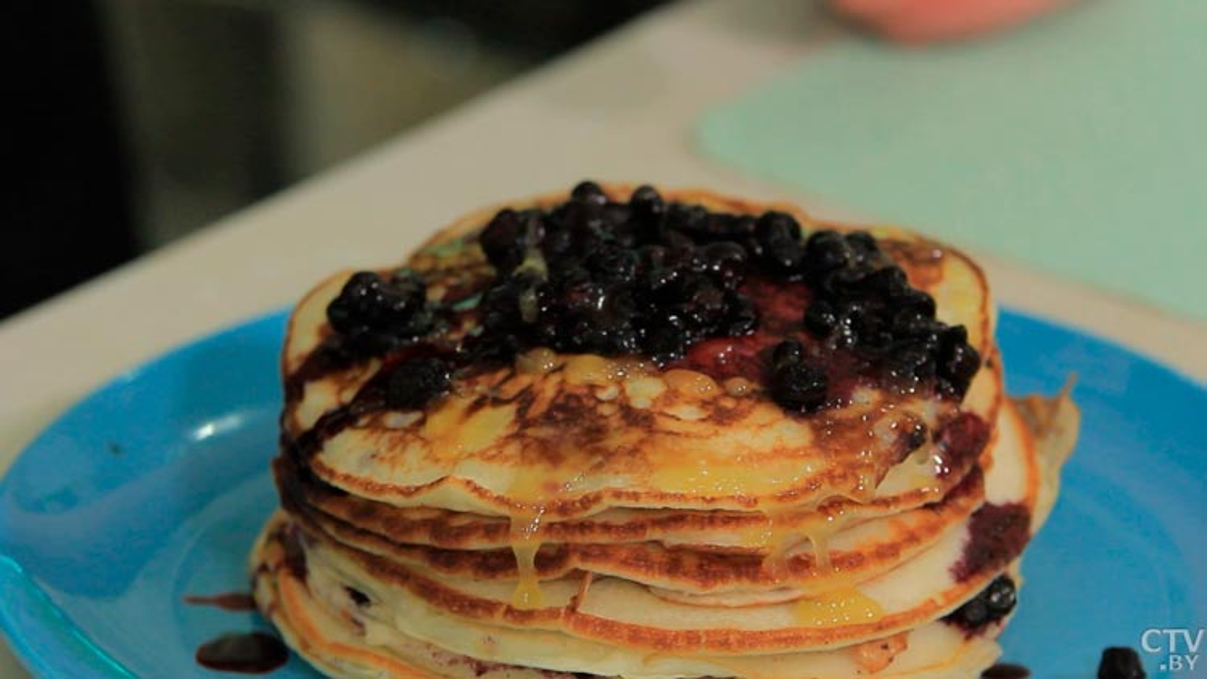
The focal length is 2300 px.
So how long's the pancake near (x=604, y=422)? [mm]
140 millimetres end to end.
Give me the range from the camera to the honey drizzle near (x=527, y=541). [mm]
I'd say 436 millimetres.
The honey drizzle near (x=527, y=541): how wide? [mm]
Close to 6 millimetres.
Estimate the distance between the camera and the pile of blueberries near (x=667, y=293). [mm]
Depth: 467 millimetres.
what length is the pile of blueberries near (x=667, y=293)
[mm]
Best guess, 127 millimetres.
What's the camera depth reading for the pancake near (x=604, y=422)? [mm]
I'd say 449 millimetres.
